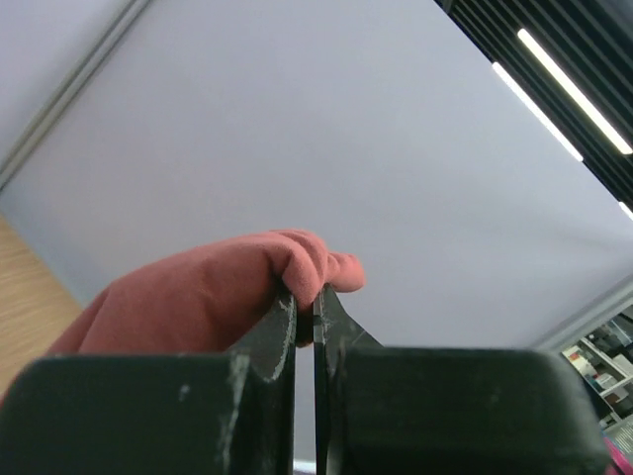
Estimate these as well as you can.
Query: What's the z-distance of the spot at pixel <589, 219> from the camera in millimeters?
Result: 690 mm
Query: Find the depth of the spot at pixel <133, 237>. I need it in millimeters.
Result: 835 mm
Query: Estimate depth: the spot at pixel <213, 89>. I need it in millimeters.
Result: 758 mm
